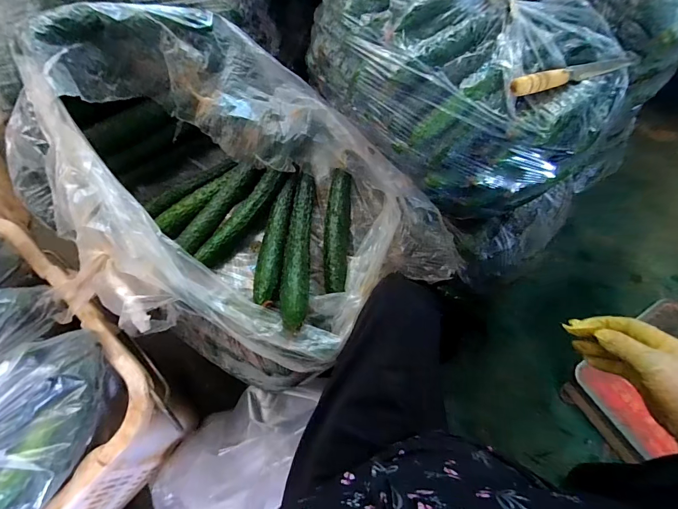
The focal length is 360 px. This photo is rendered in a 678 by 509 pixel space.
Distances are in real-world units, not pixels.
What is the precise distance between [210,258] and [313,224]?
0.177 meters

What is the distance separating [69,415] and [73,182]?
0.938ft

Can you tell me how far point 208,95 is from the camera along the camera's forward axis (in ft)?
1.899

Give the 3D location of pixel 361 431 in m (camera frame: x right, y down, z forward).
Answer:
(0.026, 0.200, 0.410)

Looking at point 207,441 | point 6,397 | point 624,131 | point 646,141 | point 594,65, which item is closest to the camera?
point 6,397

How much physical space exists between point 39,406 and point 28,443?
0.040 meters

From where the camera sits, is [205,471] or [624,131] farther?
[624,131]

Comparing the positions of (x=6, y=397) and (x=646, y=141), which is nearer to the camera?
(x=6, y=397)

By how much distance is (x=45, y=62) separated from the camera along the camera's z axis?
42.2cm

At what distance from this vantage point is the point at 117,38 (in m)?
0.507

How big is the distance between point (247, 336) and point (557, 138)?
0.485 meters

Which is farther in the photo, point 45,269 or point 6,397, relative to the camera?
point 45,269

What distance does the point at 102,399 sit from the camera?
1.591ft

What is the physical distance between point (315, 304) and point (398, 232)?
201mm

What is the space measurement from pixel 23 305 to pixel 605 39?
0.907 m

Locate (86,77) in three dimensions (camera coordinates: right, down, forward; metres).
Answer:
(-0.325, -0.228, 0.467)

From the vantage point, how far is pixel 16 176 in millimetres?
522

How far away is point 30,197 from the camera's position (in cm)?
52.6

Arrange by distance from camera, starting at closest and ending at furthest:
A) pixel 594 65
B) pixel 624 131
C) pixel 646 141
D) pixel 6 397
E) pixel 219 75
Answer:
pixel 6 397
pixel 594 65
pixel 219 75
pixel 624 131
pixel 646 141

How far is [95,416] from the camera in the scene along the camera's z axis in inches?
18.35

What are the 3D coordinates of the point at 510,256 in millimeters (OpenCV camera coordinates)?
(332, 4, 700)

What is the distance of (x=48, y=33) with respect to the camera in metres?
0.434

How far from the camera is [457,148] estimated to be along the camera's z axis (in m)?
0.541
